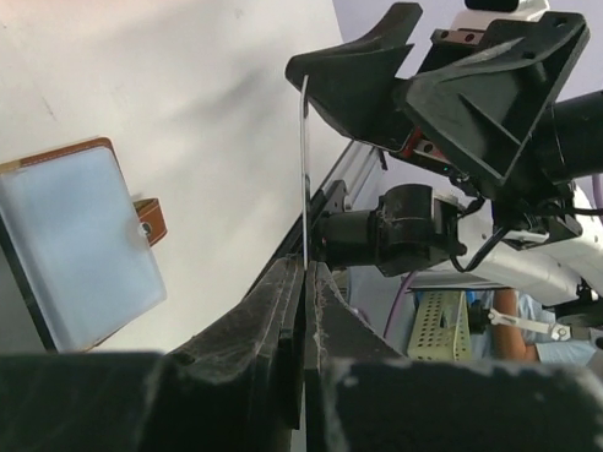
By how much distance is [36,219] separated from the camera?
0.23m

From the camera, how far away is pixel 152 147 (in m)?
0.32

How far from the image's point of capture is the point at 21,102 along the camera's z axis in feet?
0.78

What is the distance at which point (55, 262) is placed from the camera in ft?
0.79

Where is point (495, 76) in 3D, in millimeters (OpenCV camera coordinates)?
(99, -76, 237)

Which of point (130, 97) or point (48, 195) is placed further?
point (130, 97)

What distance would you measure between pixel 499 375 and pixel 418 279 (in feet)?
3.00

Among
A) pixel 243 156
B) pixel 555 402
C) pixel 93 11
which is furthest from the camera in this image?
pixel 243 156

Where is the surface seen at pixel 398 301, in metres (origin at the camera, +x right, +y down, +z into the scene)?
(0.155, 0.120, 0.758)

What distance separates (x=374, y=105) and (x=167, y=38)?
154mm

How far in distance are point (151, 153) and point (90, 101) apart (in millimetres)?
53

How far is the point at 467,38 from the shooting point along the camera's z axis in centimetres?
30.5

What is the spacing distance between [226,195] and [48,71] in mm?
166

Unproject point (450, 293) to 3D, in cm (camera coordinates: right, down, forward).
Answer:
(29.1, 13.1, 92.8)

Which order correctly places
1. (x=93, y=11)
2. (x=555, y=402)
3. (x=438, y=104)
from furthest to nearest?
(x=93, y=11)
(x=438, y=104)
(x=555, y=402)

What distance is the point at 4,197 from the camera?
0.22 m

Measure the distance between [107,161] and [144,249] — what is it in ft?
0.18

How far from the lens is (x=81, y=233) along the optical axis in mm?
254

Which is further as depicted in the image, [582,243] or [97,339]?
[582,243]

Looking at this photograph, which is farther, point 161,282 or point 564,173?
point 564,173

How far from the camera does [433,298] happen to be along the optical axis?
0.93 meters

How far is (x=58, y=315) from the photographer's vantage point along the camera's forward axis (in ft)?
0.78

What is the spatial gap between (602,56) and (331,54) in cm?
54.5
